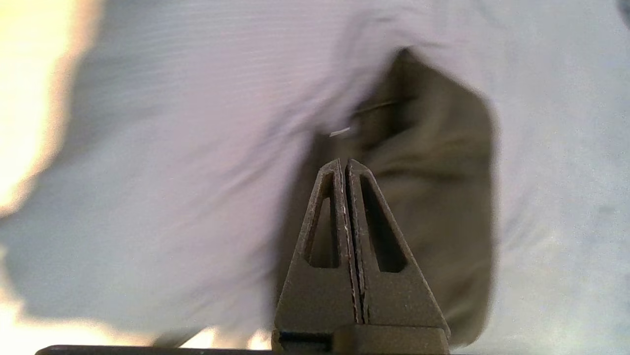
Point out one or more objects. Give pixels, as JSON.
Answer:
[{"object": "garment", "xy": [433, 196]}]

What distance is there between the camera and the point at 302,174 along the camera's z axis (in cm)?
35.8

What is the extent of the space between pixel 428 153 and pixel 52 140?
36.3 cm

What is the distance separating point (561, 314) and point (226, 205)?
66.3cm

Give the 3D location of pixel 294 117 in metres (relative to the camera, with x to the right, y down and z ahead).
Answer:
(-0.023, -0.072, 0.361)

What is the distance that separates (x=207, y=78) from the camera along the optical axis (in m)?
0.317

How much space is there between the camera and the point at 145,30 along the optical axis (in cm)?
29.0

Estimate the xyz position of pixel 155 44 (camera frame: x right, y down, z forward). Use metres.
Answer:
(-0.146, -0.125, 0.293)

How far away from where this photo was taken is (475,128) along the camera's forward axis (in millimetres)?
398

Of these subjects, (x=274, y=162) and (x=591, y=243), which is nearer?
(x=274, y=162)

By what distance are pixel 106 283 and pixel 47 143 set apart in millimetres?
128

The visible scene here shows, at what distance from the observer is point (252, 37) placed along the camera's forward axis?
0.340 meters

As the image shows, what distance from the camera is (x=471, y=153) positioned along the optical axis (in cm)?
40.5

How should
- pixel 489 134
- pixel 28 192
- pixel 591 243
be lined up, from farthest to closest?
pixel 591 243
pixel 489 134
pixel 28 192

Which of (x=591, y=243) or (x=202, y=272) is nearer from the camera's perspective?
(x=202, y=272)

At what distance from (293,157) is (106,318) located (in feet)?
0.766

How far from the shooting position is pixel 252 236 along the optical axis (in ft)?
1.123

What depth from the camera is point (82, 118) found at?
0.269 meters
